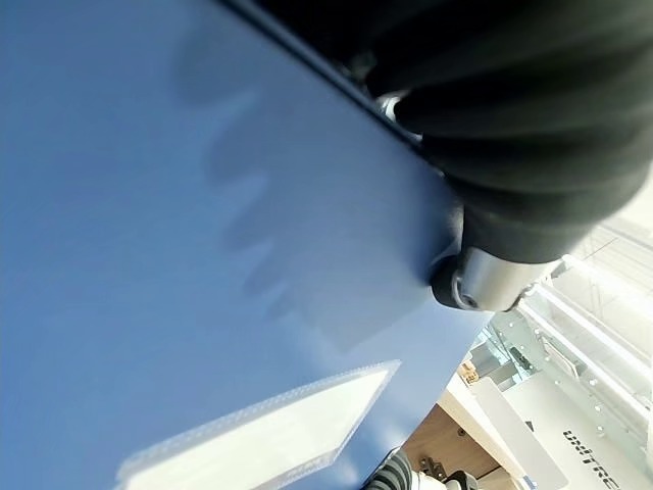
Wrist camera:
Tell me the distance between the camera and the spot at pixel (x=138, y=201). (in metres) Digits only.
0.053
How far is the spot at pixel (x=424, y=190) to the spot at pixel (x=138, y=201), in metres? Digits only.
0.065
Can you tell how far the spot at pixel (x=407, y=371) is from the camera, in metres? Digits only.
0.137
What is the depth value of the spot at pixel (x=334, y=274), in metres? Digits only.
0.085
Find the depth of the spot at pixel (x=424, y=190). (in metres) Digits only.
0.085
